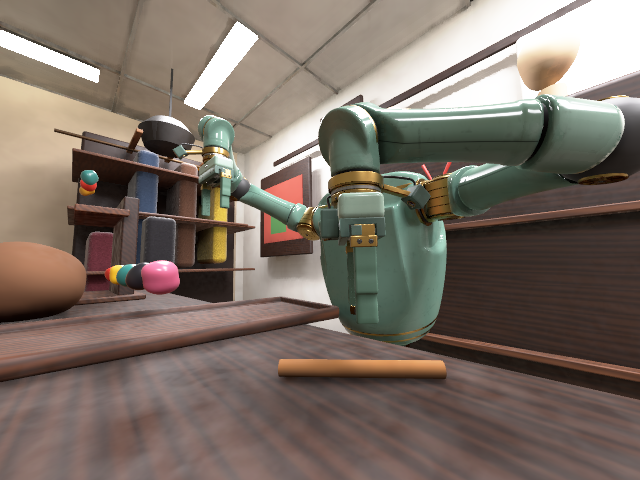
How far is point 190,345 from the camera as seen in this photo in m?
0.435

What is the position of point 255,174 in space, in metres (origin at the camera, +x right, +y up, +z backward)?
(-1.267, 1.287, -4.847)

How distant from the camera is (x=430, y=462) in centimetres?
17.1

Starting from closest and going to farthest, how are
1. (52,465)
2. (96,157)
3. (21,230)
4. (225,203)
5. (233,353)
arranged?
1. (52,465)
2. (233,353)
3. (225,203)
4. (96,157)
5. (21,230)

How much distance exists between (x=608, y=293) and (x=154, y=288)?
1359mm

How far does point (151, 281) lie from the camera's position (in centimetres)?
33.8

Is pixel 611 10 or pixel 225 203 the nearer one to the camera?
pixel 225 203

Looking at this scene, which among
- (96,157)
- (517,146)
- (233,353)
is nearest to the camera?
(517,146)

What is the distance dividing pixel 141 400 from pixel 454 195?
0.593 metres

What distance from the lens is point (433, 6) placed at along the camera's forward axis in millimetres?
2297

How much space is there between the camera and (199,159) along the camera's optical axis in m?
4.373

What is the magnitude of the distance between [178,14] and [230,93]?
1.077 meters

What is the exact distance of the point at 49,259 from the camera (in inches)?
27.64

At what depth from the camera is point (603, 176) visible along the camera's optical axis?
0.273 meters

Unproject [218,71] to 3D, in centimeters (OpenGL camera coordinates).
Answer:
(-120.6, 200.2, -293.1)

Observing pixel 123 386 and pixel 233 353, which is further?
pixel 233 353

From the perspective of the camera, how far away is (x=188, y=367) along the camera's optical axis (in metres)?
0.344

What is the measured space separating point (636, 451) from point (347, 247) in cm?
30.0

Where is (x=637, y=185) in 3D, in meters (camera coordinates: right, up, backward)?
(1.080, 0.185, -0.839)

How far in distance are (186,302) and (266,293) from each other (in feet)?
11.189

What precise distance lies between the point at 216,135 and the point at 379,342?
0.621 meters

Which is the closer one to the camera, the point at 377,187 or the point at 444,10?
the point at 377,187

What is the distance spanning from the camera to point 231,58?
275.3 centimetres
